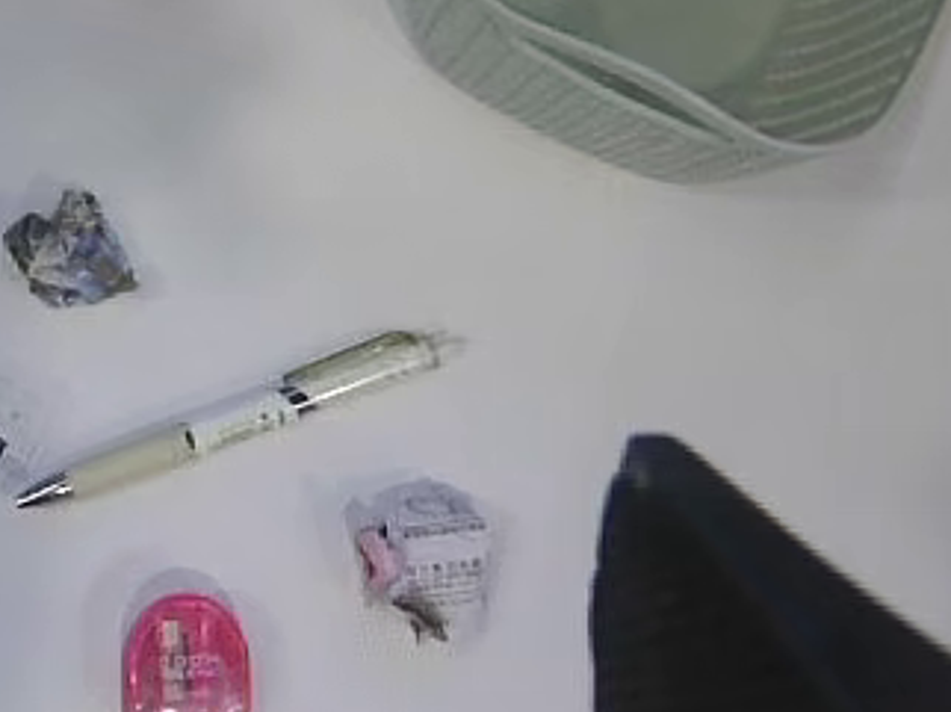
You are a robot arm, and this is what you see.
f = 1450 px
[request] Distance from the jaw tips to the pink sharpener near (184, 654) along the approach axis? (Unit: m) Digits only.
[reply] 0.22
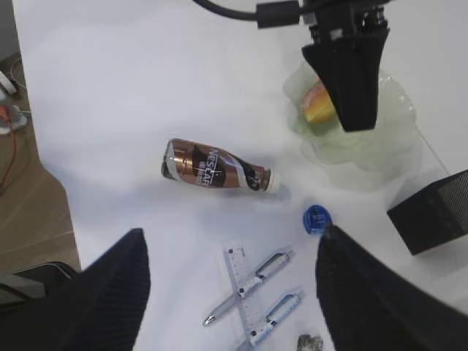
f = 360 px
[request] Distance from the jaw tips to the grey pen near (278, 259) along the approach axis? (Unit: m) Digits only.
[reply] 0.28
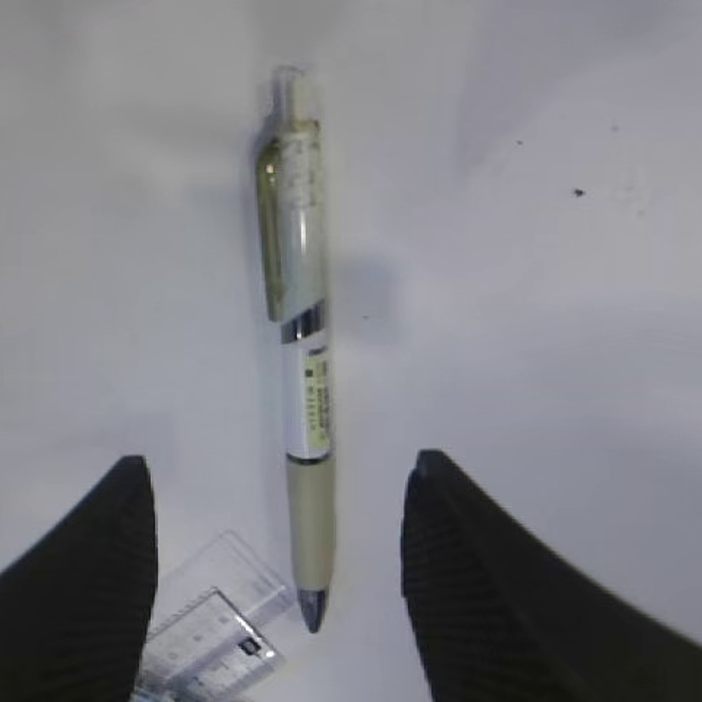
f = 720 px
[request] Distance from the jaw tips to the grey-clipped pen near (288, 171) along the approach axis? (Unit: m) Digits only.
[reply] 0.07
